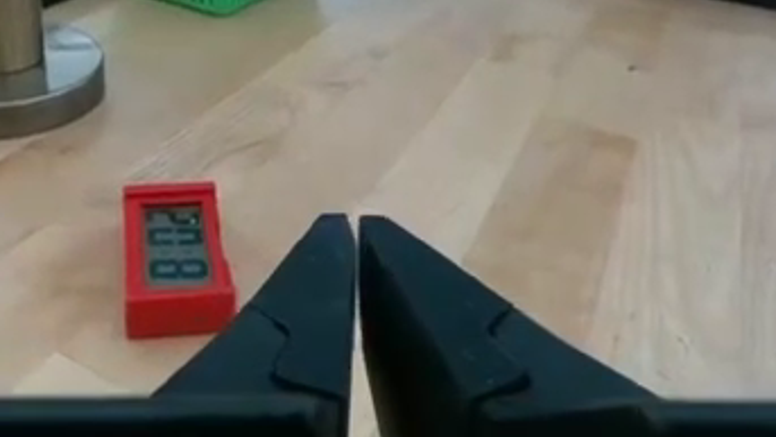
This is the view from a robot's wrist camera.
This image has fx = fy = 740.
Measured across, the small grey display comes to 0.020 meters.
